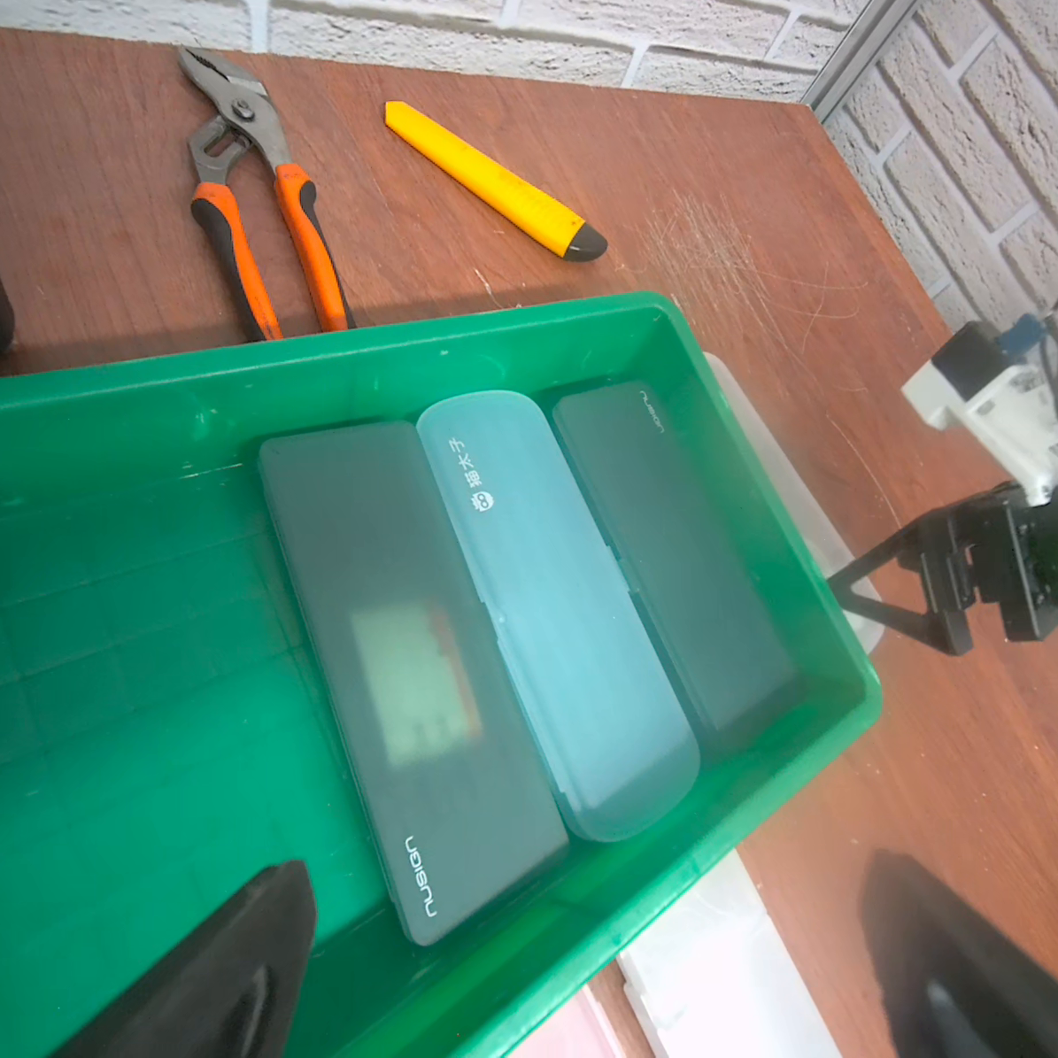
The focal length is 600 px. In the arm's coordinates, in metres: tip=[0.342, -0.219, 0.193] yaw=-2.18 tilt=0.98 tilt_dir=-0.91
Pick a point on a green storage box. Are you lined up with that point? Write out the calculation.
Green storage box: at (307, 351)
Spot straight below the gripper: (423, 862)
Offset right in the picture: about -0.072 m
Offset up in the picture: about 0.170 m
Picture right, in the arm's axes = (cos(yaw), sin(yaw)) = (cos(-2.18), sin(-2.18)) = (-0.572, -0.820)
Picture up, in the arm's axes = (-sin(yaw), cos(yaw)) = (0.820, -0.572)
Move = offset right * picture right + offset up * picture up = -0.072 * (-0.572, -0.820) + 0.170 * (0.820, -0.572) = (0.181, -0.038) m
New position = tip + move = (0.342, -0.219) + (0.181, -0.038) = (0.523, -0.257) m
Distance to move = sqrt(0.181^2 + (-0.038)^2) = 0.185 m
Lined up (within 0.02 m)? 0.185 >= 0.02, so no
